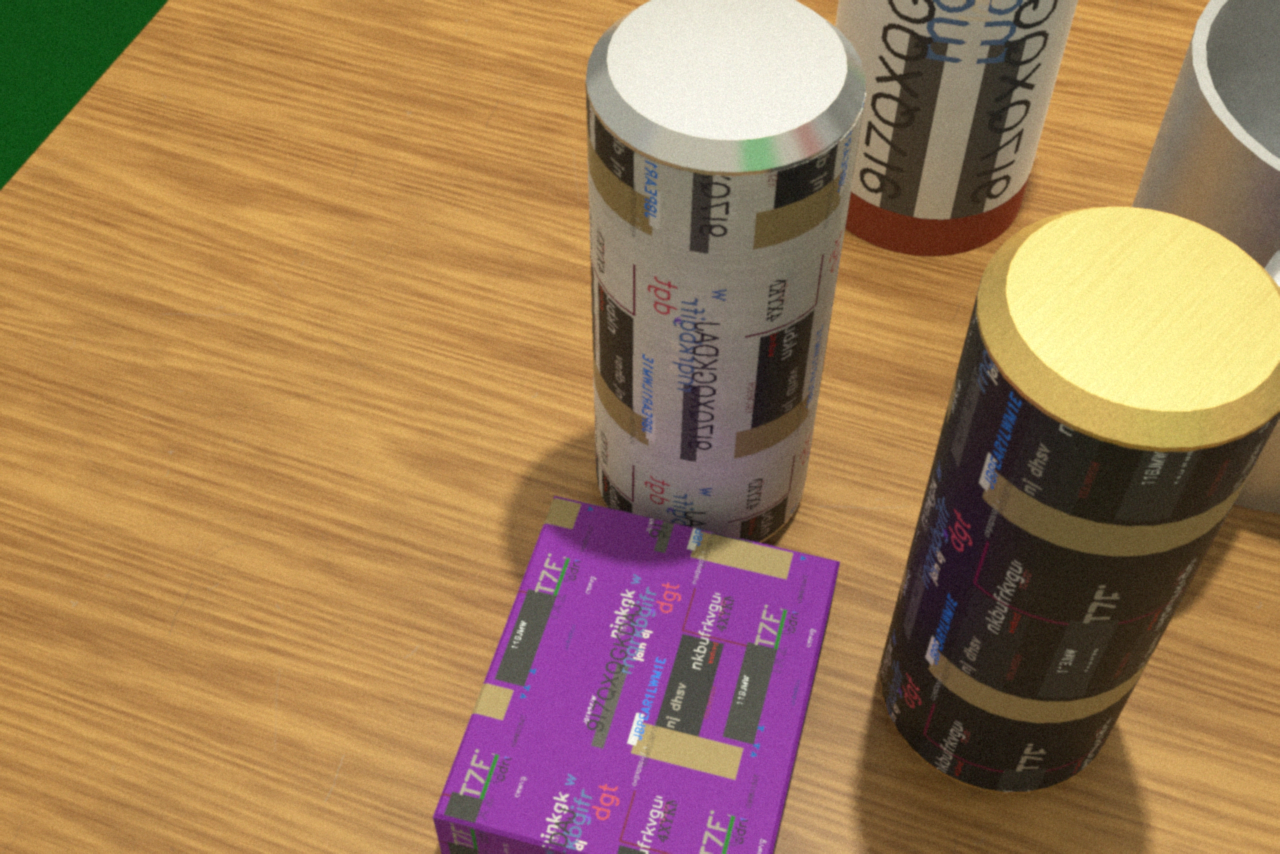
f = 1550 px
Pixel (x=618, y=544) and pixel (x=1205, y=521): which one is nearer to the camera? Reply in plain English.
=> Of pixel (x=618, y=544) and pixel (x=1205, y=521), the shallower in depth is pixel (x=1205, y=521).
The can located at (x=715, y=252) and pixel (x=278, y=532): how much farther off is the second one (cm)? Reply in plain English.
=> Measured from the camera, pixel (x=278, y=532) sits behind the can located at (x=715, y=252) by 9.2 cm.
Is pixel (x=1252, y=167) or is pixel (x=831, y=540) the farther one from the camera? Reply in plain English.
=> Of pixel (x=1252, y=167) and pixel (x=831, y=540), the one with the larger depth is pixel (x=831, y=540).
distance camera pixel (x=1264, y=842)
In cm, please. Reply in plain English.
=> The depth of pixel (x=1264, y=842) is 33.8 cm.
How far into the scene is pixel (x=207, y=549), counting from the camera (cm)? Reply in plain English.
=> From where the picture was taken, pixel (x=207, y=549) is about 38.3 cm away.
How far off is the can located at (x=715, y=252) from pixel (x=831, y=540) (cm)? Reply in plain English.
=> The distance from pixel (x=831, y=540) to the can located at (x=715, y=252) is 11.5 cm.
